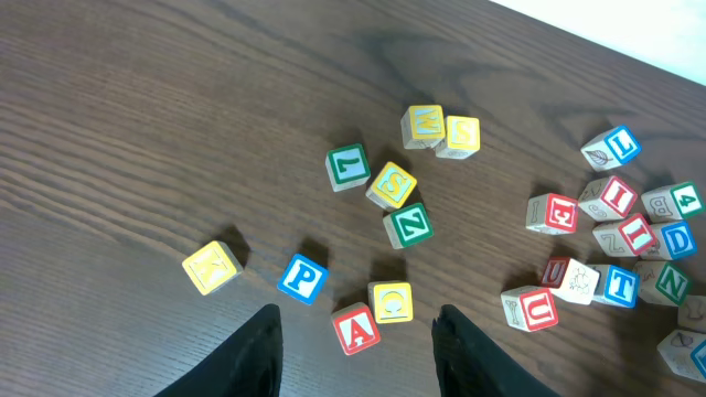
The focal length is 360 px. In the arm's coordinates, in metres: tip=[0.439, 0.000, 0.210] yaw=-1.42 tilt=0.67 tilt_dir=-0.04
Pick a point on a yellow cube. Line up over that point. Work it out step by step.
Yellow cube: pixel (393, 185)
Where the gripper would land: (316, 290)
Error right in the image ≈ 0.060 m
Error up in the image ≈ 0.085 m
Image right, in the arm's axes = (cos(yaw), sin(yaw)) = (cos(-1.42), sin(-1.42)) = (0.150, -0.989)
Image up, in the arm's axes = (-sin(yaw), cos(yaw)) = (0.989, 0.150)
Move = error right × image right + error up × image up = 0.060 × (0.150, -0.989) + 0.085 × (0.989, 0.150) = (0.093, -0.047) m
Target = tip + move = (0.439, 0.000) + (0.093, -0.047) = (0.532, -0.047) m
Length of the move = √(0.093² + (-0.047)²) = 0.104 m
Lined up before moving (within 0.02 m)? 0.104 ≥ 0.02, so no
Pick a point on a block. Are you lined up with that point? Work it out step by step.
Block: pixel (613, 148)
Where the gripper would land: (316, 290)
Error right in the image ≈ 0.273 m
Error up in the image ≈ 0.131 m
Image right, in the arm's axes = (cos(yaw), sin(yaw)) = (cos(-1.42), sin(-1.42)) = (0.150, -0.989)
Image up, in the arm's axes = (-sin(yaw), cos(yaw)) = (0.989, 0.150)
Move = error right × image right + error up × image up = 0.273 × (0.150, -0.989) + 0.131 × (0.989, 0.150) = (0.171, -0.250) m
Target = tip + move = (0.439, 0.000) + (0.171, -0.250) = (0.610, -0.250) m
Length of the move = √(0.171² + (-0.250)²) = 0.303 m
Lined up (within 0.02 m)? 0.303 ≥ 0.02, so no
